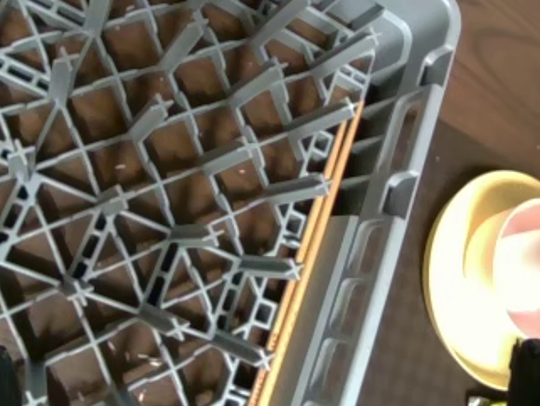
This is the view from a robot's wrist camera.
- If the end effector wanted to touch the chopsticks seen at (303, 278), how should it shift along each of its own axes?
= Right 1.3 inches, down 6.3 inches and forward 9.6 inches.
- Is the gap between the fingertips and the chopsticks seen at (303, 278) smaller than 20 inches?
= Yes.
